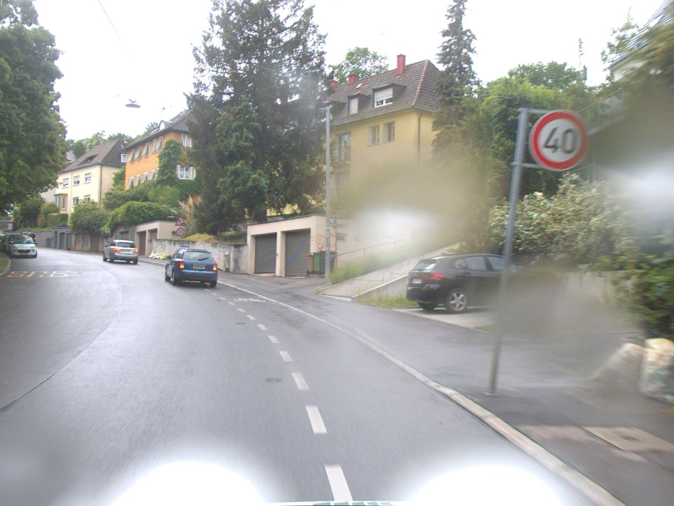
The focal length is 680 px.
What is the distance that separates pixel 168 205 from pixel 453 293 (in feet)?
178

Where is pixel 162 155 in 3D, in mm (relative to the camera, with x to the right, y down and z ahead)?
(-18909, -10032, 73475)

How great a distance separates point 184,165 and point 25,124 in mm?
52025

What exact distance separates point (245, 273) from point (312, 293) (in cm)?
1371

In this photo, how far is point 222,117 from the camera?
4219 centimetres

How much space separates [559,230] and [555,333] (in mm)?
7873

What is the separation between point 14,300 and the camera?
62.3ft

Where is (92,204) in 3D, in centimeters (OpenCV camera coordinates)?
(-2832, -530, 7843)

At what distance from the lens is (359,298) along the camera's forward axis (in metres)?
22.2

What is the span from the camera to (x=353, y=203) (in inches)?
1671

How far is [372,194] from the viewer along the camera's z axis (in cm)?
4900

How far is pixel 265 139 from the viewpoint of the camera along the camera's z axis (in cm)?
4662

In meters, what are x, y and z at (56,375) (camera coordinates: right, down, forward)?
(-3.39, 1.42, 8.21)

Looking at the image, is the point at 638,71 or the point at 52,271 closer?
the point at 638,71

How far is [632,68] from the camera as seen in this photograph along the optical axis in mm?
7797

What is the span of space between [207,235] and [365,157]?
1417 centimetres

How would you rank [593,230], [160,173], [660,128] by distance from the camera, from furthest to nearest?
[160,173], [593,230], [660,128]

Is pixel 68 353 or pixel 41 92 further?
pixel 41 92

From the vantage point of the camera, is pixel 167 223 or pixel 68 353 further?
pixel 167 223

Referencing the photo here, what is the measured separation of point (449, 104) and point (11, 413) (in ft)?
123

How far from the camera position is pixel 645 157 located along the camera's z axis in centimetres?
771

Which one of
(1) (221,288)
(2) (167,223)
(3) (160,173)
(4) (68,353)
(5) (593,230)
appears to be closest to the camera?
(4) (68,353)

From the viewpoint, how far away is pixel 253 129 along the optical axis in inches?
1630
